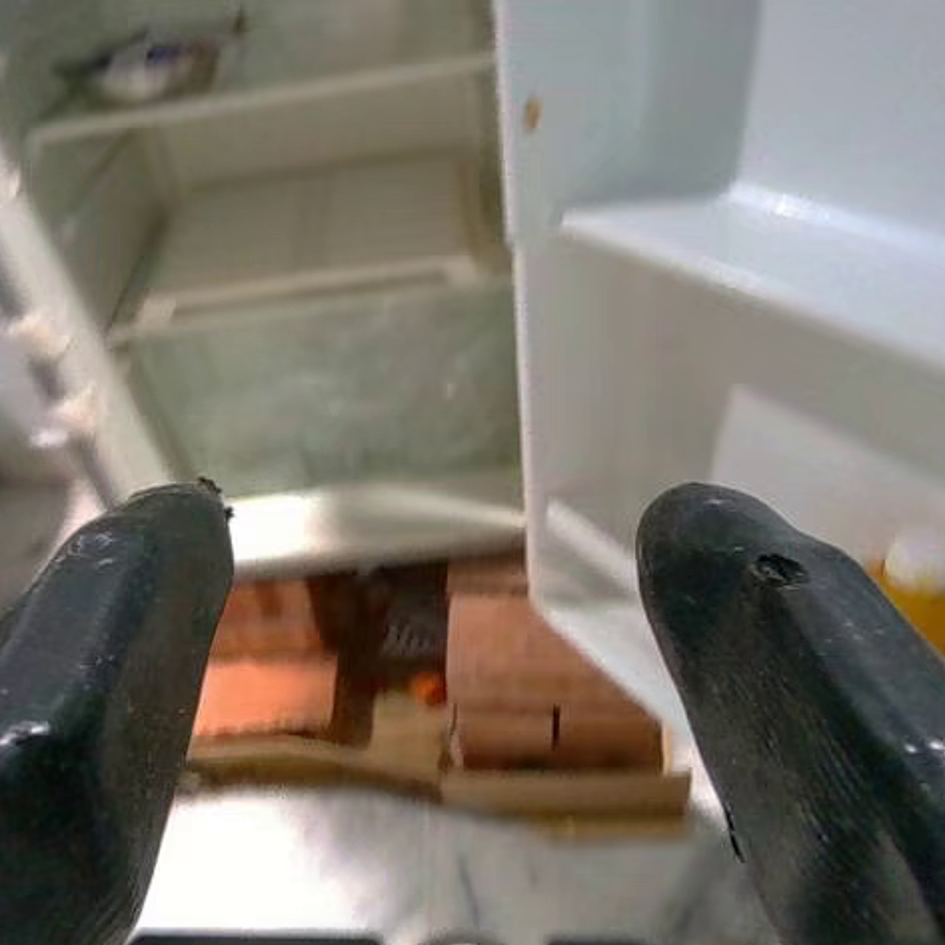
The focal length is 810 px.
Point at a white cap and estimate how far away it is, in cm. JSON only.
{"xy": [924, 560], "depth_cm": 39.3}
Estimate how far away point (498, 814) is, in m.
0.830
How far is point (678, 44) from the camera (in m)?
0.390
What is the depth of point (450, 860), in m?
0.811
